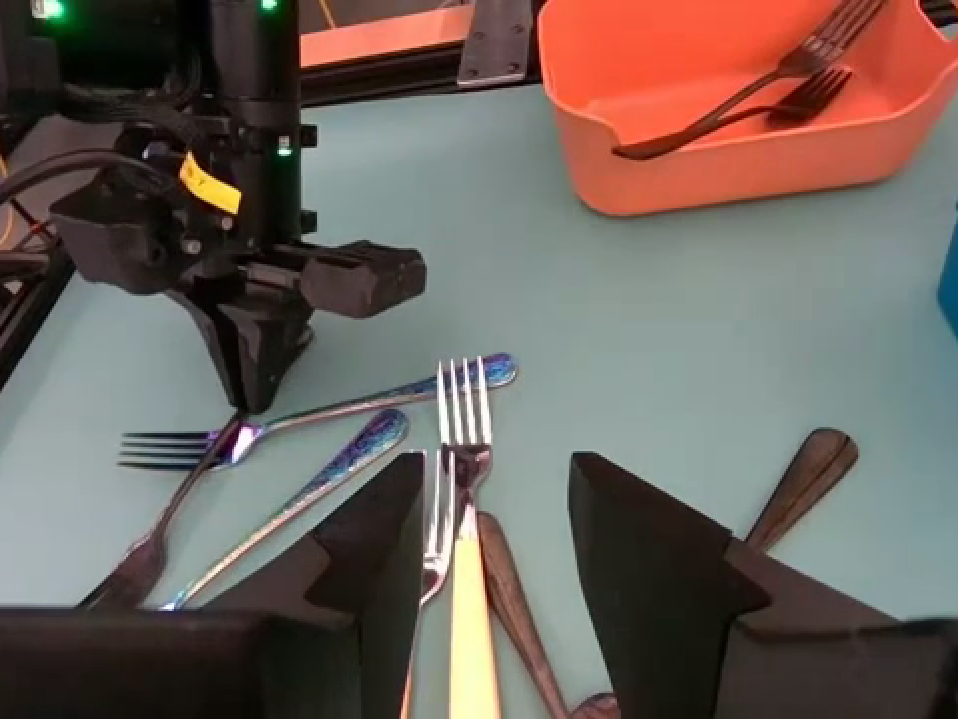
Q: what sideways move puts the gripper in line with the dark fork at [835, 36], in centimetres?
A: 22.5 right
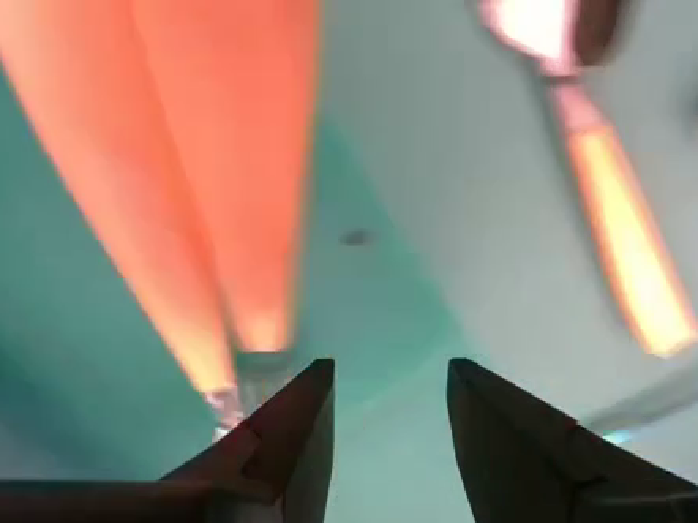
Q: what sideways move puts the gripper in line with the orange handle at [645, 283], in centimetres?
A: 10.7 right
